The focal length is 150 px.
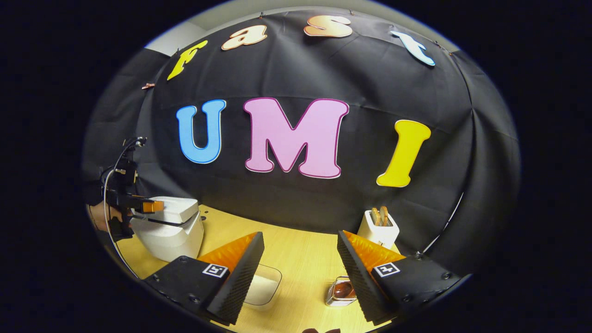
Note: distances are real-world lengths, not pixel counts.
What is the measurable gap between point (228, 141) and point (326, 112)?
38.5 cm

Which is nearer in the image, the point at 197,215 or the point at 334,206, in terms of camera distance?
the point at 197,215

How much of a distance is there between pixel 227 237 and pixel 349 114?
749 millimetres

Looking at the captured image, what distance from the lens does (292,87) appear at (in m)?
0.427

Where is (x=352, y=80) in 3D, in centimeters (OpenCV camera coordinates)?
(18.8, -35.0, 38.9)

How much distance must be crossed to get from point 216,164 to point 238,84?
39.3 centimetres

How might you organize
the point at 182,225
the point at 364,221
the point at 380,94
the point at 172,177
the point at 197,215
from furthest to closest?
1. the point at 172,177
2. the point at 364,221
3. the point at 197,215
4. the point at 380,94
5. the point at 182,225

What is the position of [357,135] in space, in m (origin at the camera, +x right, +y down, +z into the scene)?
(0.203, -0.136, 0.453)

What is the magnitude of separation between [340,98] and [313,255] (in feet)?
2.164

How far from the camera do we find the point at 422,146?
0.400 m

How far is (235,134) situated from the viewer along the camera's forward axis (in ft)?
1.667

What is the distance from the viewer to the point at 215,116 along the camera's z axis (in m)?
0.485

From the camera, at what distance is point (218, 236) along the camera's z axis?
541 mm

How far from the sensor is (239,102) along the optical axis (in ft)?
1.518

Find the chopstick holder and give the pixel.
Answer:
(341, 292)

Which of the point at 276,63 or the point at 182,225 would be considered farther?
the point at 276,63

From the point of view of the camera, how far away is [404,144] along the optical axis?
417 millimetres

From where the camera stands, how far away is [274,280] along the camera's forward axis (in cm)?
34.6
